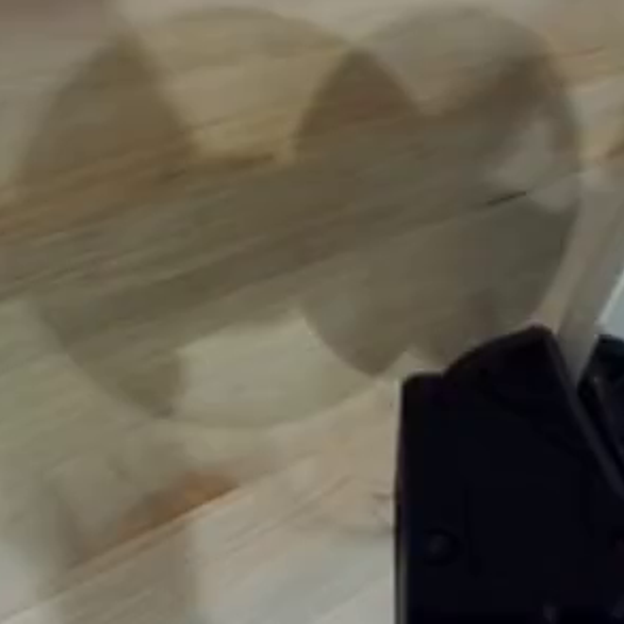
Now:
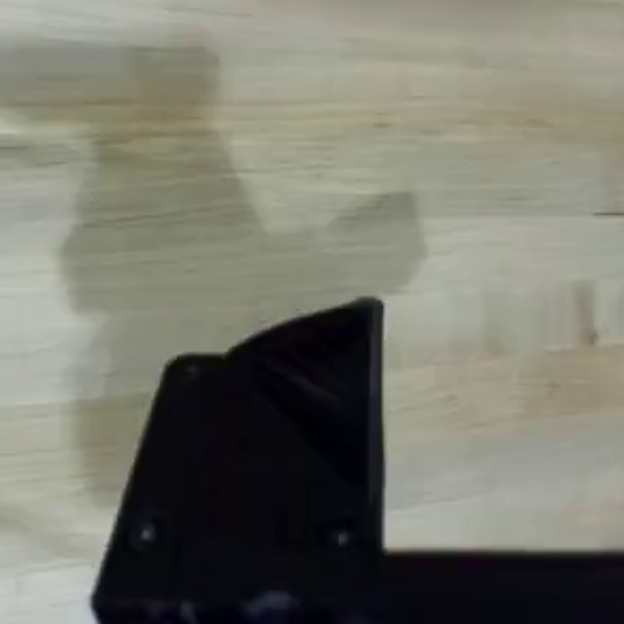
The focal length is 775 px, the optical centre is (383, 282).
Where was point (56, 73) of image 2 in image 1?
out of view
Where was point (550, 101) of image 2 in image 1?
[406, 73]
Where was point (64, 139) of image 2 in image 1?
out of view
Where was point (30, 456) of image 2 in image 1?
out of view
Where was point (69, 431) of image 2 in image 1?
out of view
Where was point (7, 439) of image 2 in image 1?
out of view
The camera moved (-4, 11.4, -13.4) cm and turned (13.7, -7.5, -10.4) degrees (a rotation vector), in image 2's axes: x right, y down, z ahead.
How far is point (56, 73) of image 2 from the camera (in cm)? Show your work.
Same point in image 1: out of view, so can't triangulate
Estimated depth ~ 38.6 cm
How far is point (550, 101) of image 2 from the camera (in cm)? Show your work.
Same point in image 1: (406, 73)
Lens distortion: small
Without the rotation = (406, 73) rotated by (-13.7, 7.5, 10.4) degrees = (526, 277)
Parallax in y = 277 - 101 = 176 px
Pixels from centre = 277 - 282 = -5 px
Depth = (focal length * move down - pixels from centre * move ahead) / parallax = (775 * 11.4 - (-5) * (-13.4)) / 176 = (8835 - 67) / 176 = 8768 / 176 = 49.8 cm
